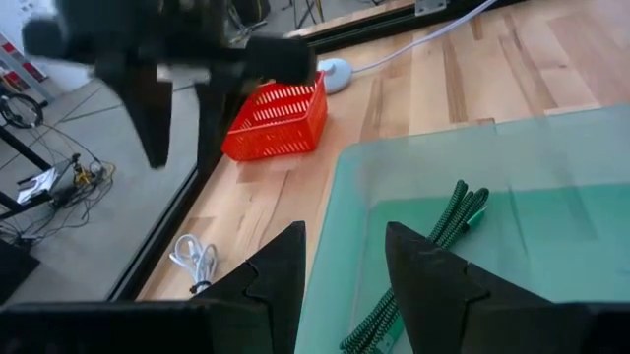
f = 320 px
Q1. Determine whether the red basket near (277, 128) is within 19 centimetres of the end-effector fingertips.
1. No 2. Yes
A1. 1

